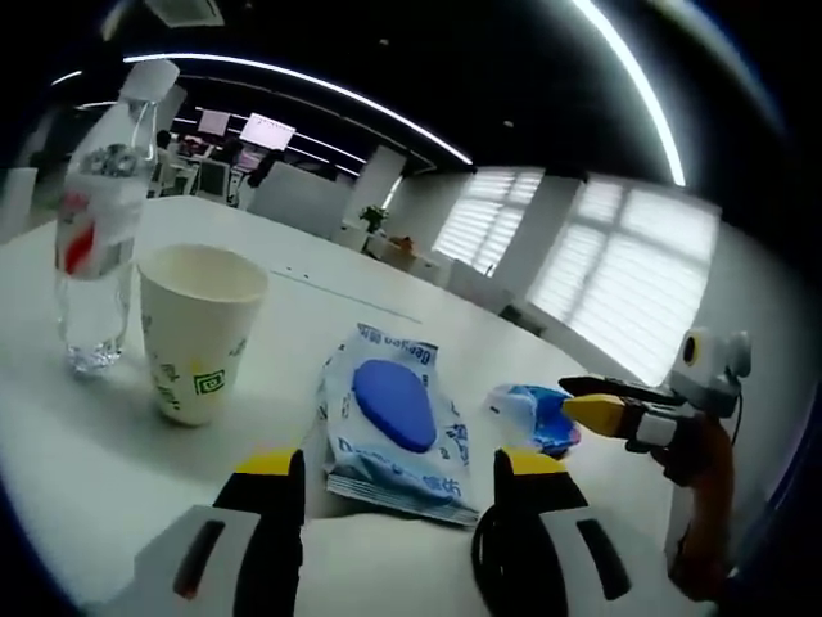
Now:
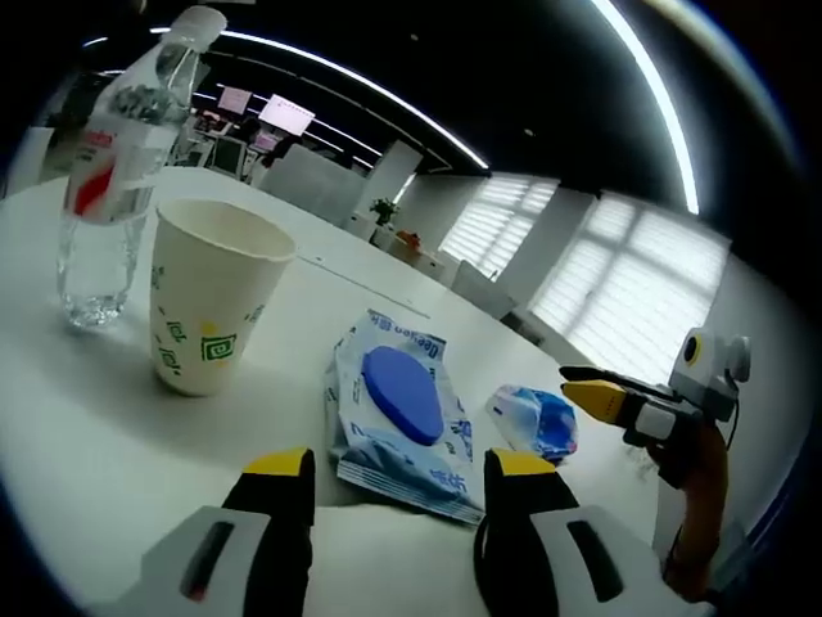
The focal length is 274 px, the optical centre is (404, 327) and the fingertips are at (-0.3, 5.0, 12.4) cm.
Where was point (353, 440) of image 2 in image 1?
[341, 457]
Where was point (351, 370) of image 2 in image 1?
[340, 387]
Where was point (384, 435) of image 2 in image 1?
[374, 447]
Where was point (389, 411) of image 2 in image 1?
[380, 423]
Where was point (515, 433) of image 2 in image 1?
[514, 430]
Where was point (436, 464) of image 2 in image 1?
[428, 471]
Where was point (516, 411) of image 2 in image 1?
[513, 409]
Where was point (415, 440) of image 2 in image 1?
[407, 448]
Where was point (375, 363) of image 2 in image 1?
[365, 377]
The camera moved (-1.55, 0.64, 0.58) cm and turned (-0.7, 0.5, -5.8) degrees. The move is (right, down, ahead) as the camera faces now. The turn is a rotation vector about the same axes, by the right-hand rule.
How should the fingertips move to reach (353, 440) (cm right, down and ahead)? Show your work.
Match in image 1: (341, 457)
Lens distortion: too large to triangulate
Depth ≈ 11.6 cm
Right of the camera ≈ -2.3 cm
Down from the camera ≈ 5.2 cm
From the fingertips = (right, down, depth) − fingertips = (-2.3, 5.2, 11.6) − (-0.3, 5.0, 12.4) = (-2.0, 0.2, -0.8) cm
Between the fingers? maybe
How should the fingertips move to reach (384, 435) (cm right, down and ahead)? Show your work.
Match in image 1: (374, 447)
Lens distortion: too large to triangulate
Depth ≈ 15.1 cm
Right of the camera ≈ -1.2 cm
Down from the camera ≈ 6.3 cm
From the fingertips = (right, down, depth) − fingertips = (-1.2, 6.3, 15.1) − (-0.3, 5.0, 12.4) = (-0.9, 1.3, 2.7) cm
Between the fingers? no
